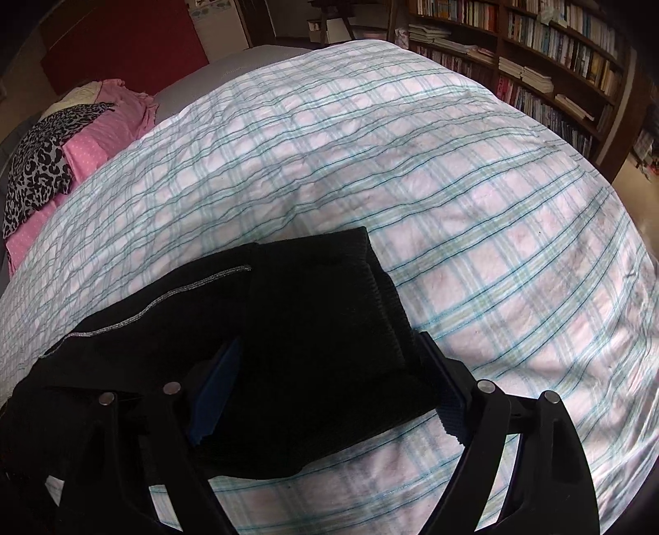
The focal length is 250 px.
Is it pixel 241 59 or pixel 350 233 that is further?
pixel 241 59

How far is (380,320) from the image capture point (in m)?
0.101

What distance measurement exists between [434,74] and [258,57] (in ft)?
5.125

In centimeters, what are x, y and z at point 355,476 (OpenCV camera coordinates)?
(1.3, 9.0, 8.3)

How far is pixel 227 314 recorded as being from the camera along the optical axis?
0.403 feet

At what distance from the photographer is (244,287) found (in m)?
0.125

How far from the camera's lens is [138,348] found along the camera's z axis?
129 millimetres

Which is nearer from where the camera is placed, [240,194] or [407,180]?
[407,180]

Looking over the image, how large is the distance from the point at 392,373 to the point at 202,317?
10.2cm

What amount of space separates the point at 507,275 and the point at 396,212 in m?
0.074

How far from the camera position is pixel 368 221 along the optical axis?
0.143 meters

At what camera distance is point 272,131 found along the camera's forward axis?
208 mm

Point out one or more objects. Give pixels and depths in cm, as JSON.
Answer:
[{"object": "pants", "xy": [312, 312], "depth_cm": 10.4}]

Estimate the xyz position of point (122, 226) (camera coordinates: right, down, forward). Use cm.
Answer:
(-21.3, -4.6, 19.9)

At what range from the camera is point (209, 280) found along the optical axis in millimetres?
134

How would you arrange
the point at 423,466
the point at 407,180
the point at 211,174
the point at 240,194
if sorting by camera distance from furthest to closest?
the point at 211,174 → the point at 240,194 → the point at 407,180 → the point at 423,466

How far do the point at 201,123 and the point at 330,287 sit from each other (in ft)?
0.894

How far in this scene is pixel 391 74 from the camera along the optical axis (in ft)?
0.728
